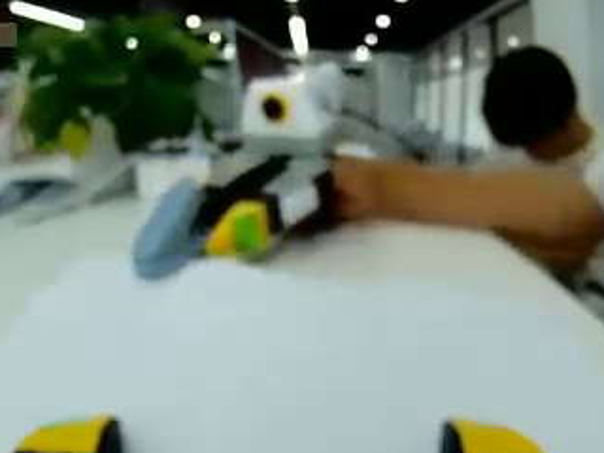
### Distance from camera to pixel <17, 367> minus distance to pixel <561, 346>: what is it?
-2.9 cm, approximately.

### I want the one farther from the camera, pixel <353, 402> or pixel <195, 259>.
Pixel <195, 259> is the more distant one.

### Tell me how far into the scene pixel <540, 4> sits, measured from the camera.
I'd estimate 225.6 cm.

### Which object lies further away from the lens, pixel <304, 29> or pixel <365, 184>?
pixel <304, 29>

